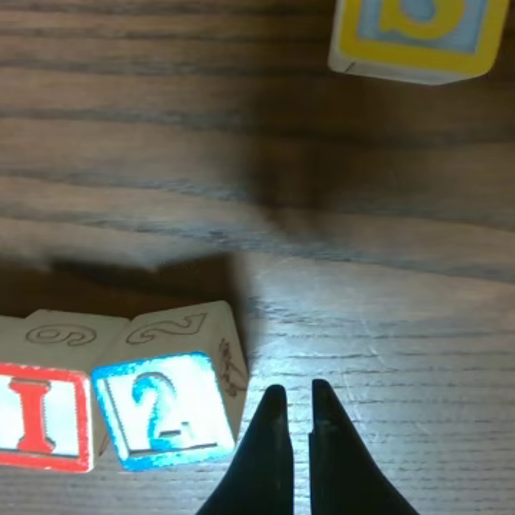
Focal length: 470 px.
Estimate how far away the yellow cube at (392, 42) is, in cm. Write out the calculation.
Physical size: about 3.1 cm
Opposite edges: (331, 42), (499, 42)
Apparent size = 499 - 331 = 168 px
Distance = focal length * physical size / apparent size = 470 * 3.1 / 168 = 8.7 cm
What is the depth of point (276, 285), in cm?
13.2
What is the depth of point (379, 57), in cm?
8.7
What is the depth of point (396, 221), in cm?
12.6
